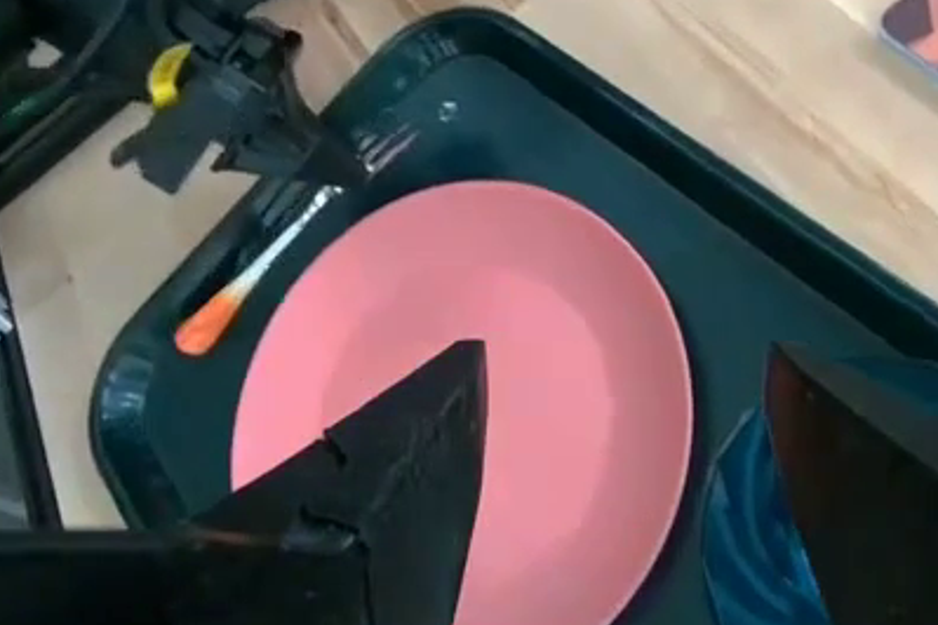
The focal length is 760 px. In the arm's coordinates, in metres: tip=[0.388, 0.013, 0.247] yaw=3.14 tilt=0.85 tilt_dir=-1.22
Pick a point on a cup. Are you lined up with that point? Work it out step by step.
Cup: pixel (751, 518)
Where the gripper would land if lowered straight down: (804, 511)
Gap right in the picture ≈ -0.023 m
Gap up in the picture ≈ -0.002 m
Picture right, in the arm's axes = (cos(yaw), sin(yaw)) = (cos(3.14), sin(3.14)) = (-1.000, 0.002)
Picture up, in the arm's axes = (-sin(yaw), cos(yaw)) = (-0.002, -1.000)
Move = gap right · picture right + gap up · picture up = -0.023 · (-1.000, 0.002) + (-0.002) · (-0.002, -1.000) = (0.023, 0.002) m
Goal = tip + move = (0.388, 0.013) + (0.023, 0.002) = (0.411, 0.015) m
Length of the move = √(0.023² + 0.002²) = 0.023 m
Lined up (within 0.02 m)? 0.023 ≥ 0.02, so no
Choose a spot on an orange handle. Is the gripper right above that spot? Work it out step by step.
Orange handle: pixel (219, 308)
Where the gripper would land if lowered straight down: (804, 511)
Gap right in the picture ≈ -0.321 m
Gap up in the picture ≈ 0.121 m
Picture right, in the arm's axes = (cos(yaw), sin(yaw)) = (cos(3.14), sin(3.14)) = (-1.000, 0.002)
Picture up, in the arm's axes = (-sin(yaw), cos(yaw)) = (-0.002, -1.000)
Move = gap right · picture right + gap up · picture up = -0.321 · (-1.000, 0.002) + 0.121 · (-0.002, -1.000) = (0.321, -0.122) m
Goal = tip + move = (0.388, 0.013) + (0.321, -0.122) = (0.709, -0.109) m
Length of the move = √(0.321² + (-0.122)²) = 0.343 m
Lined up (within 0.02 m)? 0.343 ≥ 0.02, so no
